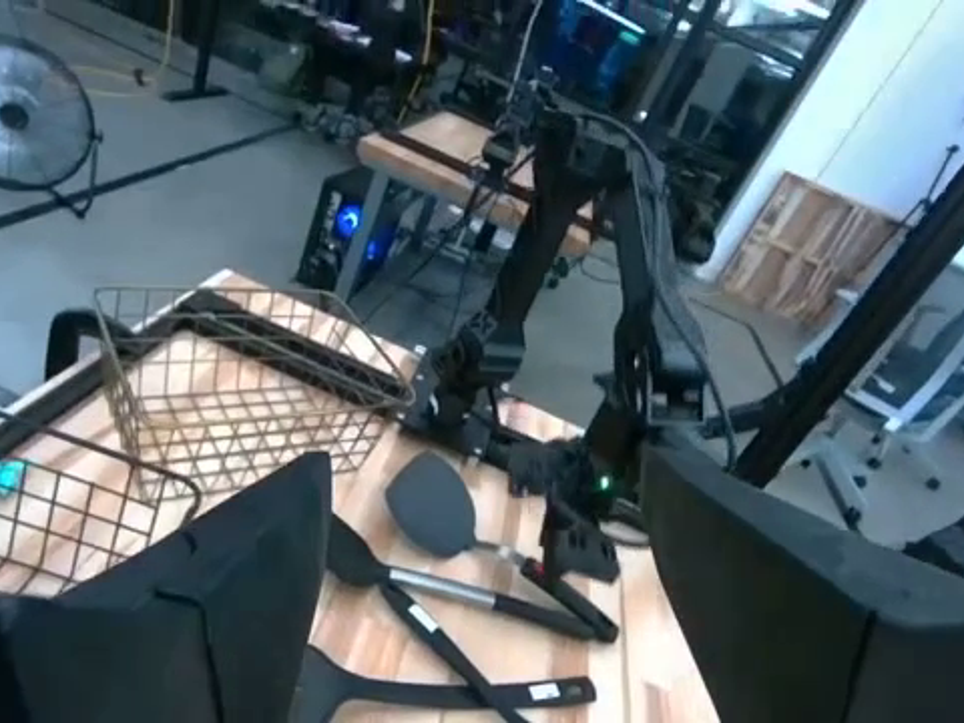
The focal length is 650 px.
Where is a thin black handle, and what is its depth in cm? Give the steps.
Location: (577, 603)
Opposite edges: (525, 560), (615, 638)
Span in the image = √((615 − 525)² + (638 − 560)²) = 119 px
Real span ≈ 11.8 cm
Distance = focal length × real span / span in the image = 650 × 11.8 / 119 = 64.5 cm
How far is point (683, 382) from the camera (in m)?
0.556
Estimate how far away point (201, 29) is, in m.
4.819
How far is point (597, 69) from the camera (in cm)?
351.9
